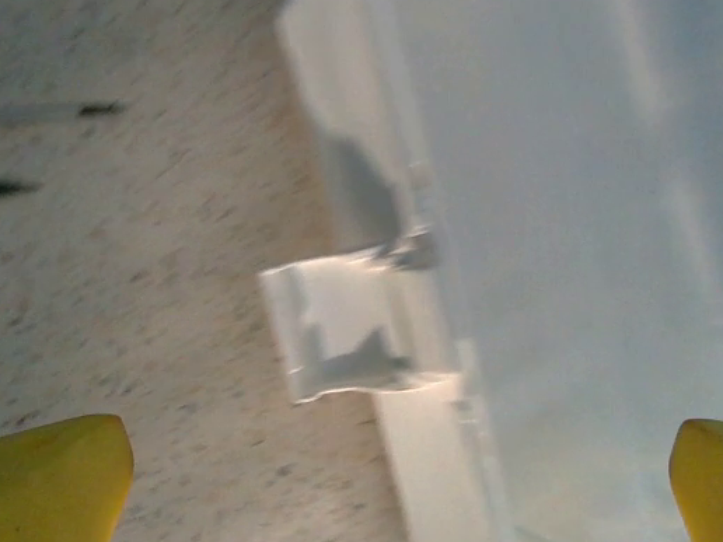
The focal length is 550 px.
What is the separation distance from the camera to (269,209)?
0.705ft

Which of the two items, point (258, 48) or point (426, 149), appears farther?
point (426, 149)

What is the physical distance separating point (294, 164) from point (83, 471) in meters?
0.153

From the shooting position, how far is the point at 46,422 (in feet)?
0.603

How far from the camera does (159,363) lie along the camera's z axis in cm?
19.8

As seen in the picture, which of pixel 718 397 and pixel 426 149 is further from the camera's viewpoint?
pixel 718 397

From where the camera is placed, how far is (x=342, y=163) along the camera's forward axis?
0.226 metres

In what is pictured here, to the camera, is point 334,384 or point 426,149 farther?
point 426,149

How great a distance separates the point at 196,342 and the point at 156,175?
62 millimetres

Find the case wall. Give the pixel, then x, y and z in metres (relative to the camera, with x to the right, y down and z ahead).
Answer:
(573, 179), at (0.114, -0.049, 0.284)

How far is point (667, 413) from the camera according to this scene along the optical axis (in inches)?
12.50

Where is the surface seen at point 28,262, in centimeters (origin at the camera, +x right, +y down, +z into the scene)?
(-10.7, -0.3, 18.1)

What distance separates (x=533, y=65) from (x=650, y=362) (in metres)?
0.182

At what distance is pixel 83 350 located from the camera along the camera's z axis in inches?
7.40

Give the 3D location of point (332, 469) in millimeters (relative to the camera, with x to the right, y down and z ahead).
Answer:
(-12, 81, 227)

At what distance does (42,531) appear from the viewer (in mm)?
77

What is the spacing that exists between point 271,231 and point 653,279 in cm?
22.9

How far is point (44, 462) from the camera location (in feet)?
0.254
